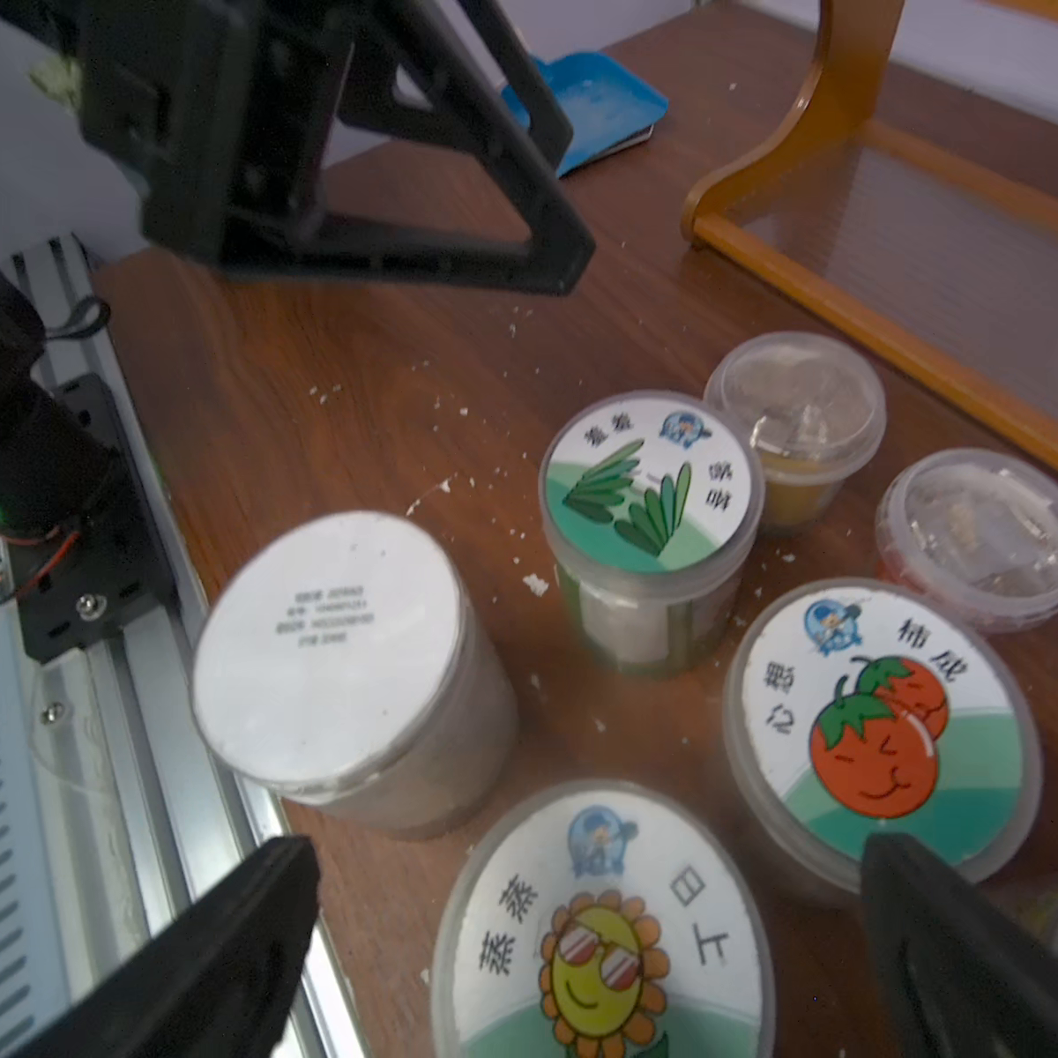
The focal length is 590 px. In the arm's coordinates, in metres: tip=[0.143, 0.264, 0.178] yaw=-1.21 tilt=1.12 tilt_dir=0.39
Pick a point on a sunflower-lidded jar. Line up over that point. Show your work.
Sunflower-lidded jar: pixel (597, 925)
Where the gripper would land: (583, 923)
Error right in the image ≈ 0.003 m
Error up in the image ≈ 0.000 m
Image right, in the arm's axes = (cos(yaw), sin(yaw)) = (cos(-1.21), sin(-1.21)) = (0.353, -0.936)
Image up, in the arm's axes = (-sin(yaw), cos(yaw)) = (0.936, 0.353)
Move = error right * image right + error up * image up = 0.003 * (0.353, -0.936) + 0.000 * (0.936, 0.353) = (0.001, -0.003) m
Goal = tip + move = (0.143, 0.264) + (0.001, -0.003) = (0.144, 0.261) m
Distance to move = sqrt(0.001^2 + (-0.003)^2) = 0.003 m
Lined up to begin with (within 0.02 m)? 0.003 < 0.02, so yes
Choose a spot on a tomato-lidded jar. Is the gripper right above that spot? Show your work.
Tomato-lidded jar: pixel (882, 725)
Where the gripper would land: (583, 923)
Error right in the image ≈ 0.086 m
Error up in the image ≈ 0.046 m
Image right, in the arm's axes = (cos(yaw), sin(yaw)) = (cos(-1.21), sin(-1.21)) = (0.353, -0.936)
Image up, in the arm's axes = (-sin(yaw), cos(yaw)) = (0.936, 0.353)
Move = error right * image right + error up * image up = 0.086 * (0.353, -0.936) + 0.046 * (0.936, 0.353) = (0.073, -0.064) m
Goal = tip + move = (0.143, 0.264) + (0.073, -0.064) = (0.216, 0.200) m
Distance to move = sqrt(0.073^2 + (-0.064)^2) = 0.097 m
Lined up (within 0.02 m)? 0.097 >= 0.02, so no
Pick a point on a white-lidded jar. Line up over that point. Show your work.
White-lidded jar: pixel (331, 651)
Where the gripper would land: (583, 923)
Error right in the image ≈ -0.072 m
Error up in the image ≈ 0.060 m
Image right, in the arm's axes = (cos(yaw), sin(yaw)) = (cos(-1.21), sin(-1.21)) = (0.353, -0.936)
Image up, in the arm's axes = (-sin(yaw), cos(yaw)) = (0.936, 0.353)
Move = error right * image right + error up * image up = -0.072 * (0.353, -0.936) + 0.060 * (0.936, 0.353) = (0.031, 0.089) m
Goal = tip + move = (0.143, 0.264) + (0.031, 0.089) = (0.174, 0.353) m
Distance to move = sqrt(0.031^2 + 0.089^2) = 0.094 m
Lined up to begin with (within 0.02 m)? 0.094 >= 0.02, so no
